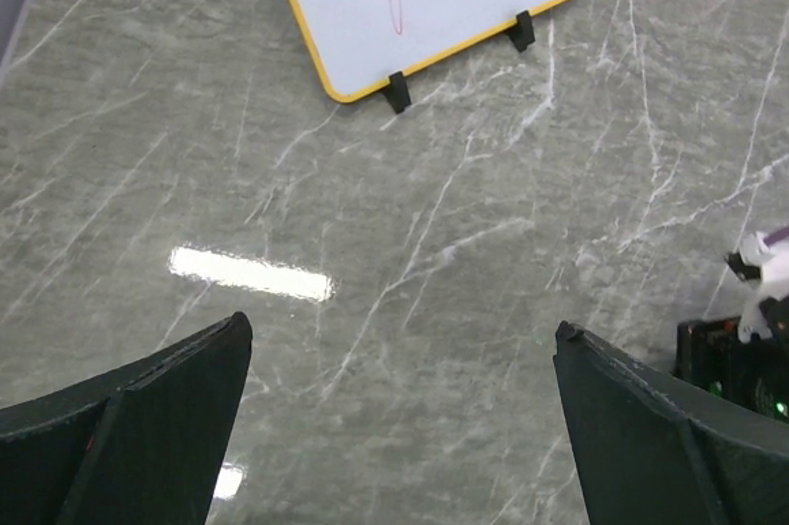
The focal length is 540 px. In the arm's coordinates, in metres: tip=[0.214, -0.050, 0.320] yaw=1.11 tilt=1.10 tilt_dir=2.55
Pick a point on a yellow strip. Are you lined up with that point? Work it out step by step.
Yellow strip: at (335, 94)
Where the gripper would land if it went straight down: (325, 363)
Offset right in the image ≈ -0.004 m
Offset up in the image ≈ 0.228 m
Image right, in the arm's axes = (cos(yaw), sin(yaw)) = (cos(1.11), sin(1.11)) = (0.445, 0.896)
Image up, in the arm's axes = (-sin(yaw), cos(yaw)) = (-0.896, 0.445)
Move = offset right × image right + offset up × image up = -0.004 × (0.445, 0.896) + 0.228 × (-0.896, 0.445) = (-0.206, 0.098) m
Goal = tip + move = (0.214, -0.050) + (-0.206, 0.098) = (0.008, 0.048) m
Length of the move = √((-0.206)² + 0.098²) = 0.228 m
Lined up (within 0.02 m)? 0.228 ≥ 0.02, so no
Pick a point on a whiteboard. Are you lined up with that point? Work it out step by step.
Whiteboard: at (384, 7)
Where the gripper would land if it went straight down: (325, 363)
Offset right in the image ≈ 0.031 m
Offset up in the image ≈ 0.297 m
Image right, in the arm's axes = (cos(yaw), sin(yaw)) = (cos(1.11), sin(1.11)) = (0.445, 0.896)
Image up, in the arm's axes = (-sin(yaw), cos(yaw)) = (-0.896, 0.445)
Move = offset right × image right + offset up × image up = 0.031 × (0.445, 0.896) + 0.297 × (-0.896, 0.445) = (-0.252, 0.160) m
Goal = tip + move = (0.214, -0.050) + (-0.252, 0.160) = (-0.038, 0.110) m
Length of the move = √((-0.252)² + 0.160²) = 0.299 m
Lined up (within 0.02 m)? 0.299 ≥ 0.02, so no
